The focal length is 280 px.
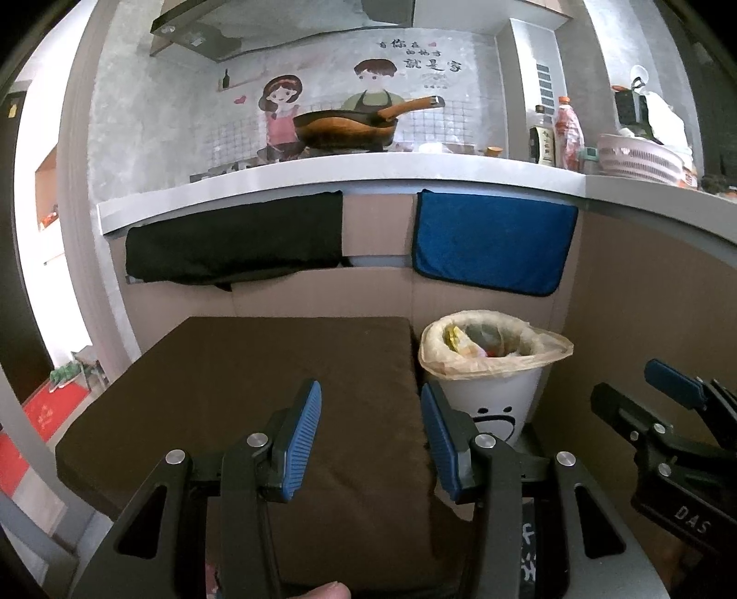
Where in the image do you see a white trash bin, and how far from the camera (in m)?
(500, 406), 0.409 m

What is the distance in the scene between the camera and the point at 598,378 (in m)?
0.466

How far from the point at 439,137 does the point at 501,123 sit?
28.0 centimetres

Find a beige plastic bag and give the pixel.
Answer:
(548,348)

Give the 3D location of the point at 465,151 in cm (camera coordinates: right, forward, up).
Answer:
(37.6, 93.9, 62.7)

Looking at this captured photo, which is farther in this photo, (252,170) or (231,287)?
(231,287)

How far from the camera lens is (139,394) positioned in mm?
365

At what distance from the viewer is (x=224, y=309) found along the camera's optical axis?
668 millimetres

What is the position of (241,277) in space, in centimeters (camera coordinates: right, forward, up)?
(-29.6, 60.3, 7.8)

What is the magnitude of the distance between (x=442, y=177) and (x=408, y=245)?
0.158 meters

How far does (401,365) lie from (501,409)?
0.610ft

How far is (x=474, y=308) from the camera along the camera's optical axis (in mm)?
614

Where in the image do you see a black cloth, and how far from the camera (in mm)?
(235, 242), 564 mm

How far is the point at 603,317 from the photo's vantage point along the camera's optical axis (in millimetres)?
460

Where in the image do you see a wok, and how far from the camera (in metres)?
(346, 127), 0.610 metres

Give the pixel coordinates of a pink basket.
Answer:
[638, 157]

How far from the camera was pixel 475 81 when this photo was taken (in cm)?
79.6

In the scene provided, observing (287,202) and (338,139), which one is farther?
(338,139)

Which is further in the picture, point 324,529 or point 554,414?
point 554,414

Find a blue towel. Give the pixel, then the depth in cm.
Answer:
(493,240), 53.7 cm

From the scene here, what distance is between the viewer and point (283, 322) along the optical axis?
62.3cm

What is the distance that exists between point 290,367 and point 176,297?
0.479 metres

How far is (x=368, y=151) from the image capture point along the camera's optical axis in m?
0.706
